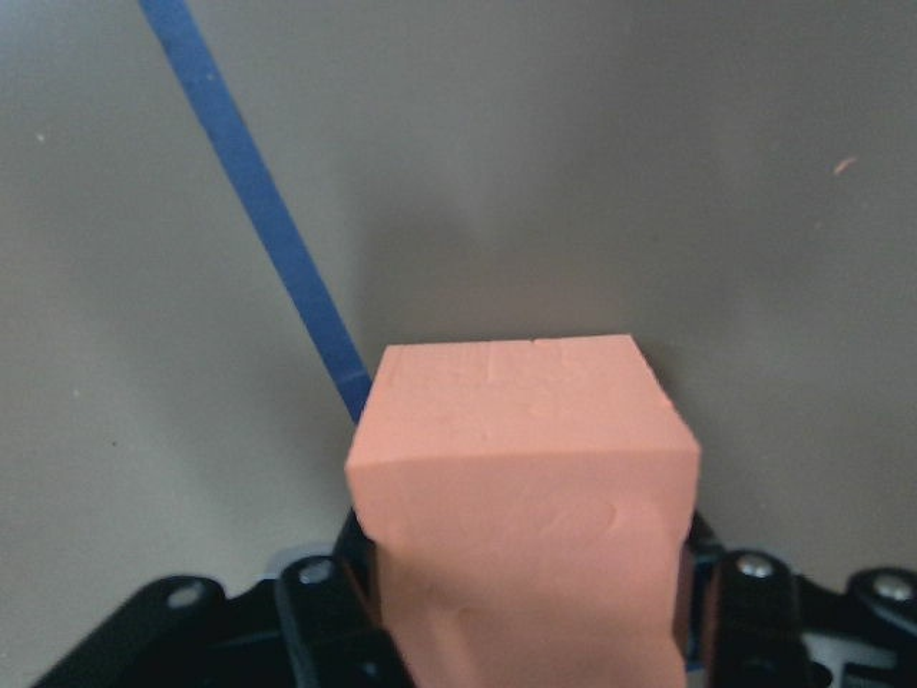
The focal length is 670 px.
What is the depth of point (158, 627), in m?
0.096
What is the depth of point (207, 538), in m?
0.199
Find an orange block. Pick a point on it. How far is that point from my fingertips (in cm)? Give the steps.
Where the fingertips would meet: pixel (518, 504), depth ≈ 15.9 cm
Orange block: pixel (523, 472), depth ≈ 12.0 cm
Ahead = object depth − fingertip depth = 12.0 − 15.9 = -3.9 cm
Right of the fingertips ≈ -0.2 cm
Down from the fingertips ≈ -1.5 cm
Distance = √(ahead² + right² + down²) = √((-3.9)² + (-0.2)² + (-1.5)²) = 4.2 cm
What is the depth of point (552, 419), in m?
0.129
